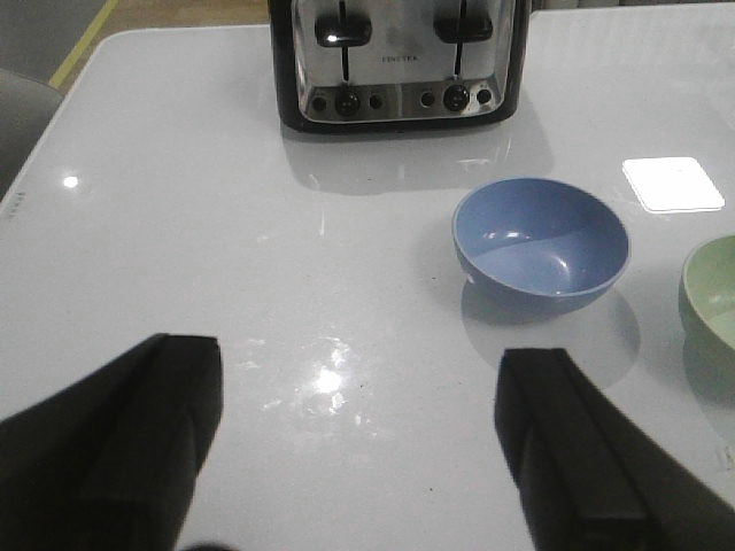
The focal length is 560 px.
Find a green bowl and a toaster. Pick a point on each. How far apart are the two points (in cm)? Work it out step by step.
Green bowl: pixel (708, 274), depth ≈ 43.6 cm
Toaster: pixel (361, 63), depth ≈ 57.6 cm
Gap across the image ≈ 34.0 cm
Depth gap = 57.6 − 43.6 = 14.0 cm
Distance = √(gap across the image² + depth gap²) = √(34.0² + 14.0²) = 36.8 cm
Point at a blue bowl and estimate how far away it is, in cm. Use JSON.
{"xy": [542, 246], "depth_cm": 49.7}
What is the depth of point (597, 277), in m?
0.445
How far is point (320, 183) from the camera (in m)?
0.585
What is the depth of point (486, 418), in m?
0.396
